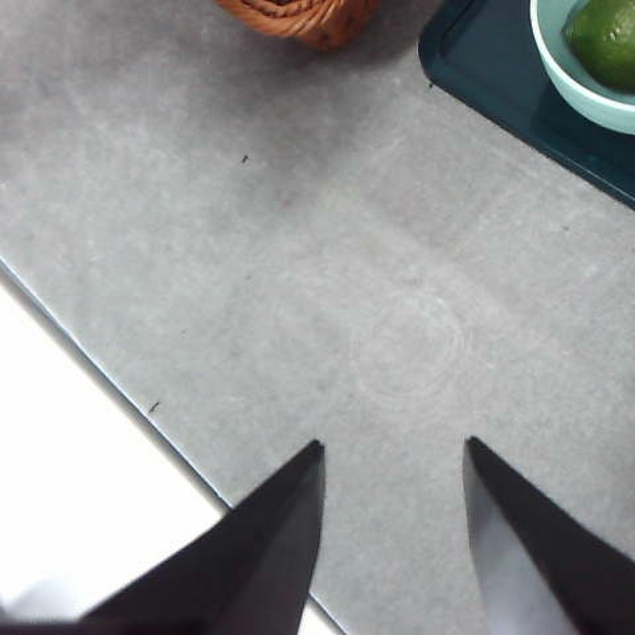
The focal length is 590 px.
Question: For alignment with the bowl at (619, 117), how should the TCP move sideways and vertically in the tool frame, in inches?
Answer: 4.0 right and 2.3 up

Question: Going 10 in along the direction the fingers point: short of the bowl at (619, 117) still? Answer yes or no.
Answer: no

